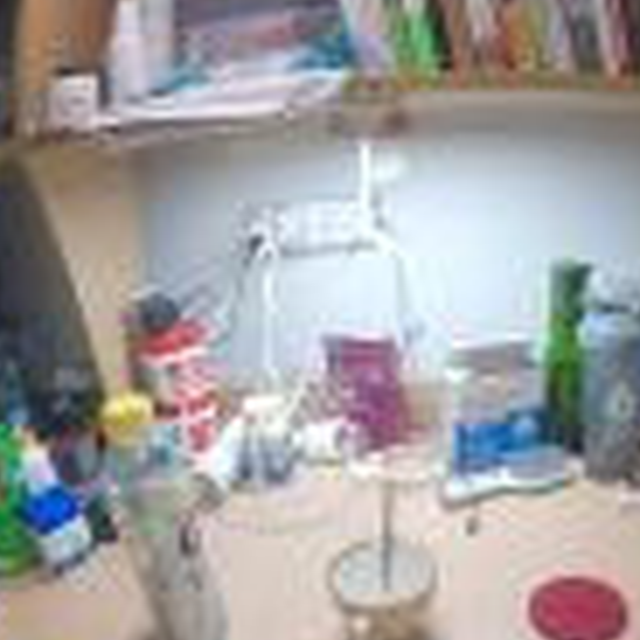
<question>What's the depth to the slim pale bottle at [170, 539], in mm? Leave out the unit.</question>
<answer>451</answer>
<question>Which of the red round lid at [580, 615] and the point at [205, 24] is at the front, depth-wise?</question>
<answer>red round lid at [580, 615]</answer>
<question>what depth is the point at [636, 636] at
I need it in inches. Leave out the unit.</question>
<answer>16.5</answer>
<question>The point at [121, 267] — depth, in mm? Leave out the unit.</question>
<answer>851</answer>
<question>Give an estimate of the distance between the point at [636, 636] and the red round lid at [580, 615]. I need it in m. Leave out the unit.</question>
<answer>0.055</answer>
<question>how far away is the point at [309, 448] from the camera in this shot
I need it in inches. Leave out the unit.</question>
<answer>32.2</answer>
